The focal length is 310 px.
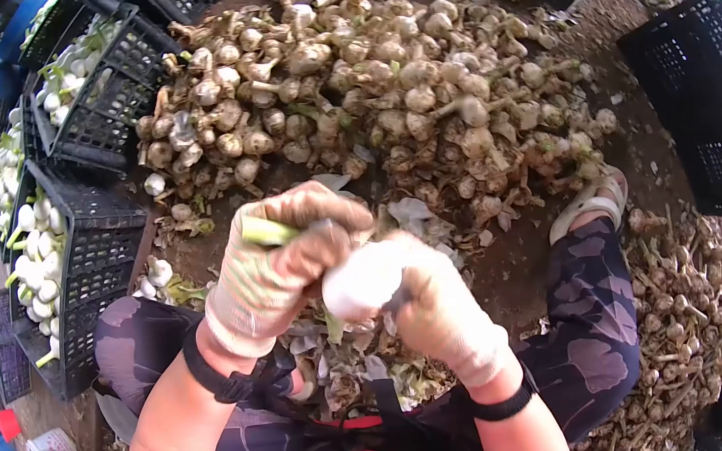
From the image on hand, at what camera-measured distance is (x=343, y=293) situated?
0.520 ft

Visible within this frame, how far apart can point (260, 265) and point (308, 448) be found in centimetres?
24.5

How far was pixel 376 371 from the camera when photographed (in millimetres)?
498

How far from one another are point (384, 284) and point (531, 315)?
0.521 m

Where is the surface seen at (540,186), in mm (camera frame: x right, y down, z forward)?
(360, -89, 540)

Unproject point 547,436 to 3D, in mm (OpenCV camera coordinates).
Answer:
(163, 183, 182)

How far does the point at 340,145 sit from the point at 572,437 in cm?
54.4

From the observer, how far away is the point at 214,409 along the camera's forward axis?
19.4cm

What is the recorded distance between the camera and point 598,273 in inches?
13.52

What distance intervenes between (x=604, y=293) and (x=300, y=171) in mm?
568

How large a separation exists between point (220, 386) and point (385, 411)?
0.771ft

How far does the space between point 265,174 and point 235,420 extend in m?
0.456

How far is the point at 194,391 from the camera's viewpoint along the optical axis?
7.08 inches

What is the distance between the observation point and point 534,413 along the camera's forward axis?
7.58 inches

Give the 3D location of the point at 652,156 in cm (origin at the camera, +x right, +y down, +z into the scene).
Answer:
(75.4, -21.9, 51.0)

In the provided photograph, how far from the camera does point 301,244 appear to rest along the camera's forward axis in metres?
0.164

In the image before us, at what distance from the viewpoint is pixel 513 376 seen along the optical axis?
20.1 cm

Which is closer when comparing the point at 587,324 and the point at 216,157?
the point at 587,324

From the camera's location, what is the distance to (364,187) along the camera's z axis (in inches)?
22.31
